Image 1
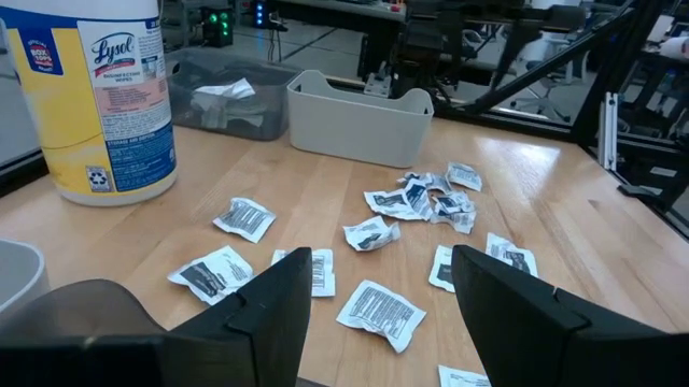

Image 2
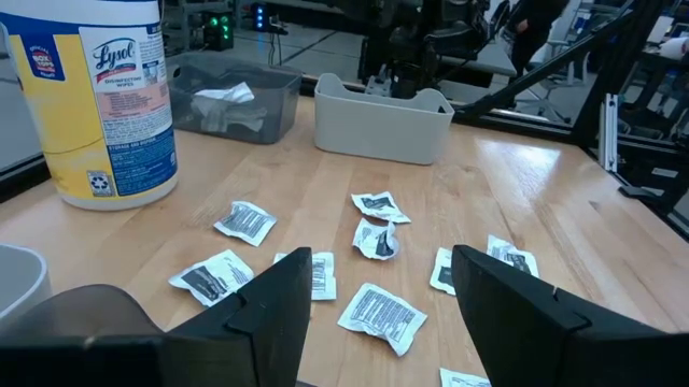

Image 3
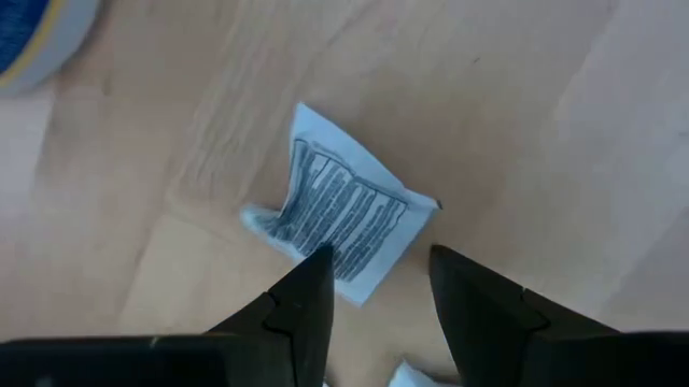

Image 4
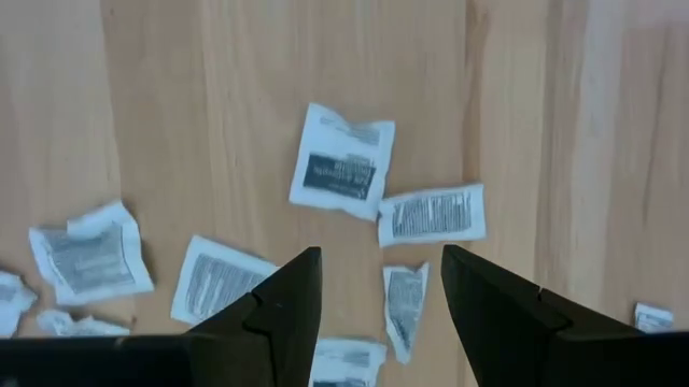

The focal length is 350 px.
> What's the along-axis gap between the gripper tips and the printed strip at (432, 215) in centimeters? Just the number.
8.8
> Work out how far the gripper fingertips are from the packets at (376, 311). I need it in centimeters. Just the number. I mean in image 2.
16.7
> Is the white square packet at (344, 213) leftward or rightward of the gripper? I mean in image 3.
left
